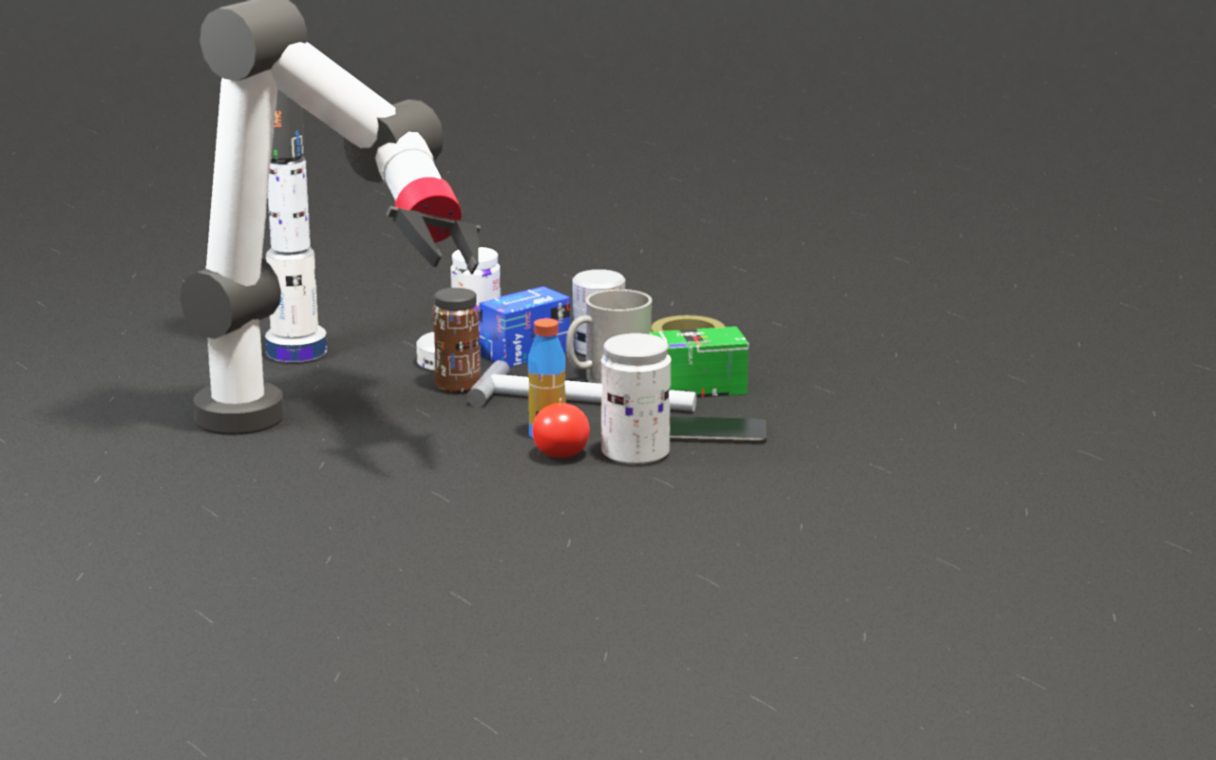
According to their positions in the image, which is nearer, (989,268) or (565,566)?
(565,566)

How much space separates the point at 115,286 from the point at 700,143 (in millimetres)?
1310

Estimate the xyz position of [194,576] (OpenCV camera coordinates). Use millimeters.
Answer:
(-460, 218, 2313)

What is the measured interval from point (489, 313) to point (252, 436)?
1.352ft

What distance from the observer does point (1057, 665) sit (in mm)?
2119

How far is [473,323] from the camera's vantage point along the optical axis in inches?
110.50

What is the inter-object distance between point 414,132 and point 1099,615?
41.02 inches

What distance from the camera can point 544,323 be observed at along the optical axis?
2.644 metres

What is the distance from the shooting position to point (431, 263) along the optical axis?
2464 mm

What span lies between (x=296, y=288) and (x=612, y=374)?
0.571 m

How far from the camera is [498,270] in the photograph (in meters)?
2.970

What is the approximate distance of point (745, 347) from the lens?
2.807m

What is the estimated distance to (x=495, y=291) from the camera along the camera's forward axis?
2972 millimetres

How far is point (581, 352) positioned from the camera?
2.970m

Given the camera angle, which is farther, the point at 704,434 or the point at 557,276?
the point at 557,276

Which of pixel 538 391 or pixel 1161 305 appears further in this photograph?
pixel 1161 305

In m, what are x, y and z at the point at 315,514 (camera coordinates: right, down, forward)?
(-0.346, 0.159, 2.467)
